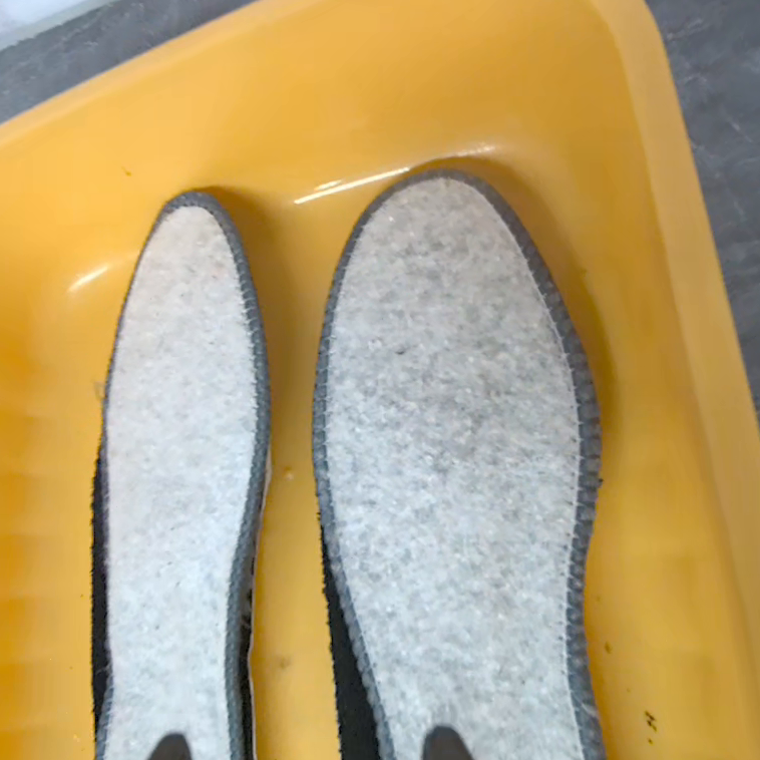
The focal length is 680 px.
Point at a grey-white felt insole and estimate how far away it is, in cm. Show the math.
Pixel: (452, 386)
Endpoints: (346, 612), (581, 586)
Apparent size = sqrt((581 - 346)^2 + (612 - 586)^2) = 236 px
Physical size ≈ 6.3 cm
Distance = focal length * physical size / apparent size = 680 * 6.3 / 236 = 18.2 cm
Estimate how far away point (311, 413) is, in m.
0.23
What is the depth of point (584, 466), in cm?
17.5
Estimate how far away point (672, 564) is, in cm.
17.3
